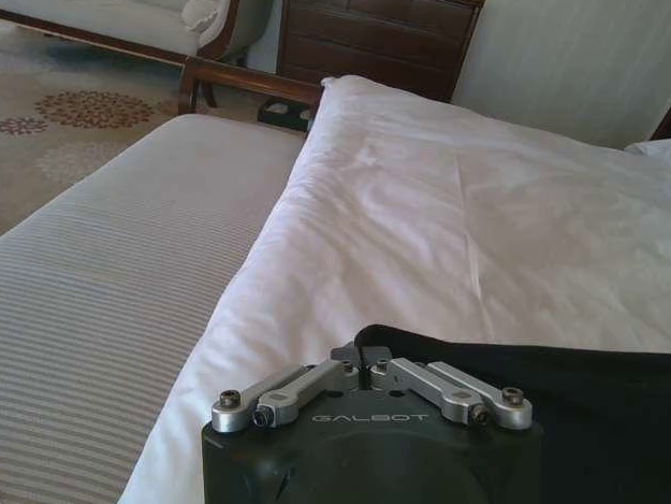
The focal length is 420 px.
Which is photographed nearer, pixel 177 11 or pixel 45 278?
pixel 45 278

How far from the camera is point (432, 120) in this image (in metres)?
1.138

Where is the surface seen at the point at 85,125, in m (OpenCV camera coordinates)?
(-1.282, -0.649, 2.156)

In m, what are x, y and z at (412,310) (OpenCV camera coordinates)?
(0.096, 0.072, 0.524)

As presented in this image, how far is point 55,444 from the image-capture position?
0.478 metres

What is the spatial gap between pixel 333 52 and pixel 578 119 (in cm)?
189.1

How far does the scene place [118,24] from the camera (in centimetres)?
252.7

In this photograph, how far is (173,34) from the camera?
252.1 centimetres

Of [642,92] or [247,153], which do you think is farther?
[642,92]

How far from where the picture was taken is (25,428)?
1.597ft

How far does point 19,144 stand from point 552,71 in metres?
3.238

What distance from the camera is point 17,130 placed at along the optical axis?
77.92 inches

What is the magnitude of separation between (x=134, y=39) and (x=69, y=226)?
2245 mm

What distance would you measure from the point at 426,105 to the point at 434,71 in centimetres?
162.1

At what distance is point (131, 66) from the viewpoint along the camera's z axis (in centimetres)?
302.9

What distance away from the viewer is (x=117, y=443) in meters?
0.491

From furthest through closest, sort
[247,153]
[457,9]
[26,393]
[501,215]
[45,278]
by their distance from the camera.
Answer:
[457,9] → [247,153] → [501,215] → [45,278] → [26,393]

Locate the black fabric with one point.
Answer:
(591, 402)
